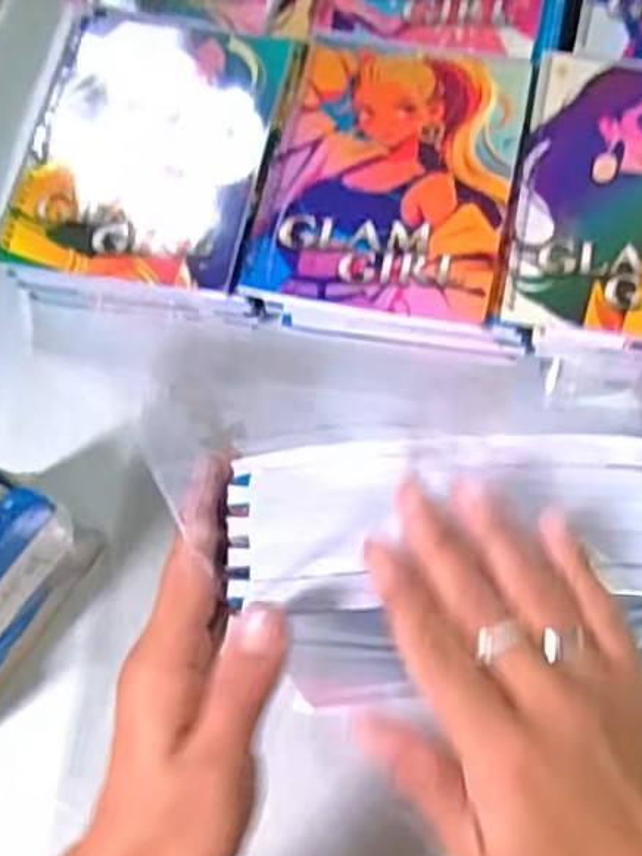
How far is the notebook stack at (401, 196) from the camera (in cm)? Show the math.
Endpoints: (382, 46), (382, 335)
Physical size ~ 18.3 cm
Apparent size = 335 - 46 = 289 px
Focal length ~ 880 px
Depth = focal length * physical size / apparent size = 880 * 18.3 / 289 = 55.7 cm
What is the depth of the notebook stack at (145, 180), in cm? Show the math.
Endpoints: (164, 15), (123, 304)
Physical size ~ 19.1 cm
Apparent size = sqrt((164 - 123)**2 + (304 - 15)**2) = 292 px
Depth = focal length * physical size / apparent size = 880 * 19.1 / 292 = 57.6 cm
